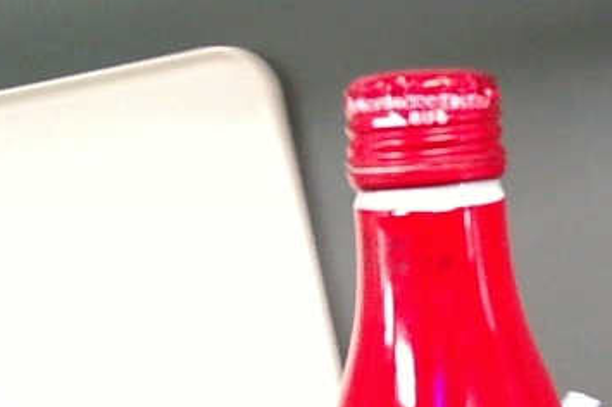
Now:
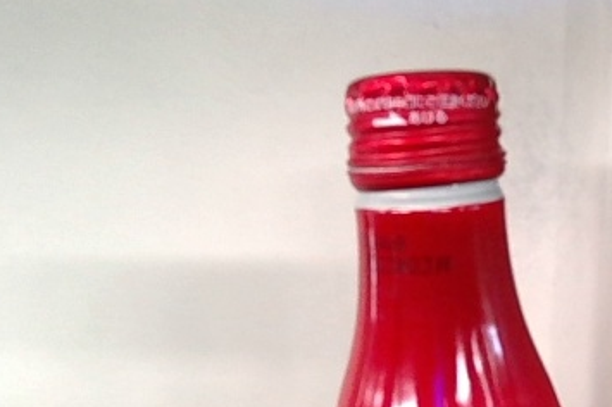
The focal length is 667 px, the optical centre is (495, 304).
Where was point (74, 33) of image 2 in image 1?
[11, 149]
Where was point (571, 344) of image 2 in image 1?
[290, 248]
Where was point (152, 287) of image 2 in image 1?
[80, 269]
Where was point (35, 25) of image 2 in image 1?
out of view
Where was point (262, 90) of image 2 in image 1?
[115, 159]
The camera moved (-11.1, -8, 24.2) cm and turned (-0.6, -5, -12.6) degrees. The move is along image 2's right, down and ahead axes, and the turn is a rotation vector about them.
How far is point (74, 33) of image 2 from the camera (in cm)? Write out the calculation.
In image 1: (11, 149)
Lens distortion: too large to triangulate
Depth by eye ~ 22.9 cm
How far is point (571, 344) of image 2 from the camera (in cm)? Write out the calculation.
In image 1: (290, 248)
Lens distortion: small
With the camera's turn undone = (290, 248) rotated by (0.6, 5, 12.6) degrees = (369, 206)
Parallax in x = 369 - 571 = -202 px
Pixels from centre = 369 - 495 = -126 px
Depth = (focal length * move right - pixels from centre * move ahead) / parallax = (667 * (-11.1) - (-126) * 24.2) / (-202) = (-7403.7 - (-3049.2)) / (-202) = -4354.5 / (-202) = 21.6 cm
